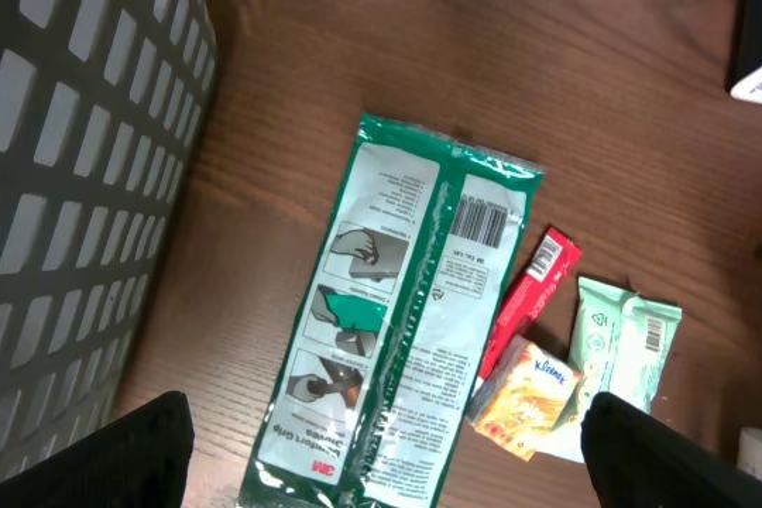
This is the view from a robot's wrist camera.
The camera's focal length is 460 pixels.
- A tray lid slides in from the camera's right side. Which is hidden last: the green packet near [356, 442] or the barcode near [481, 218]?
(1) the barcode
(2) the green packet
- 2
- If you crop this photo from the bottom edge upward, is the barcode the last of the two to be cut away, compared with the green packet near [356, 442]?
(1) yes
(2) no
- 1
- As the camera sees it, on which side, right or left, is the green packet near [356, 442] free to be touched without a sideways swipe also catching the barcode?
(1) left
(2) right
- 1
